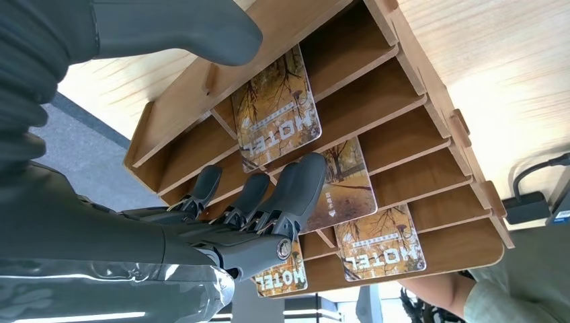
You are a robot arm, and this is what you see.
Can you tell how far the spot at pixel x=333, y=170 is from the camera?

15.7cm.

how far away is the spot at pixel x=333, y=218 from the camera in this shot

15.2cm.

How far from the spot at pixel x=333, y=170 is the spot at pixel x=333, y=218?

2.6cm.

